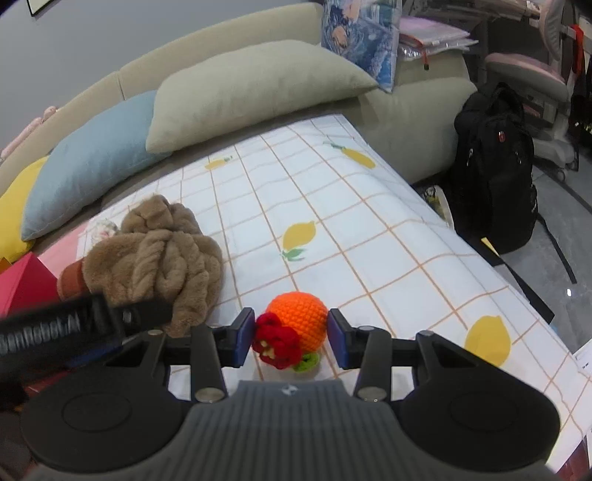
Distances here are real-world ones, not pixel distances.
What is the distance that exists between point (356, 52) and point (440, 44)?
0.757 ft

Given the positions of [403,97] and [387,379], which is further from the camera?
[403,97]

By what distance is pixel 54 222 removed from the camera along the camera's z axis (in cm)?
43.9

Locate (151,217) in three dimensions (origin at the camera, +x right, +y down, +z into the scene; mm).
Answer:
(-119, -27, 212)

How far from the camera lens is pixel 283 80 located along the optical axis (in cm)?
42.7

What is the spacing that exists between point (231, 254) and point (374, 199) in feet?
0.508

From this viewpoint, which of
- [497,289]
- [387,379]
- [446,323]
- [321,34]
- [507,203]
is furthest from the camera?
[321,34]

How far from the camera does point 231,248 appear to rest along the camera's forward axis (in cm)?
27.6

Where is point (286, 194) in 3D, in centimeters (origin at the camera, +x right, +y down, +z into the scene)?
(-0.6, -6.4, 31.6)

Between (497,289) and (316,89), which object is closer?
(497,289)

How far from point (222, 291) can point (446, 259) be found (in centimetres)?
19.7

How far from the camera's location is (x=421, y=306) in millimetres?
186

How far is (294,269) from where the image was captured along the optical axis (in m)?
0.239

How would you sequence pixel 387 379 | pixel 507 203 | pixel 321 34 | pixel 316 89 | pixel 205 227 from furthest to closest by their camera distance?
pixel 321 34, pixel 507 203, pixel 316 89, pixel 205 227, pixel 387 379

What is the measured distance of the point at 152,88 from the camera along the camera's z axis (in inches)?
34.73

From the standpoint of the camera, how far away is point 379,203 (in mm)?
267

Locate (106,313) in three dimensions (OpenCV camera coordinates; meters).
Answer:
(-0.063, 0.022, 0.077)

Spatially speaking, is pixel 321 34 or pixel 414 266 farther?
pixel 321 34

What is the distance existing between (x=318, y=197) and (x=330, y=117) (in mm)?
267

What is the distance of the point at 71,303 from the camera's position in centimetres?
7.0

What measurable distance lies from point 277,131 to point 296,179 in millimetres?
165

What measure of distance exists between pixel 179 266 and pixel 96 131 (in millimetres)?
561

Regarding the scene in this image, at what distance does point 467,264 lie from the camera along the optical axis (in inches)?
8.38
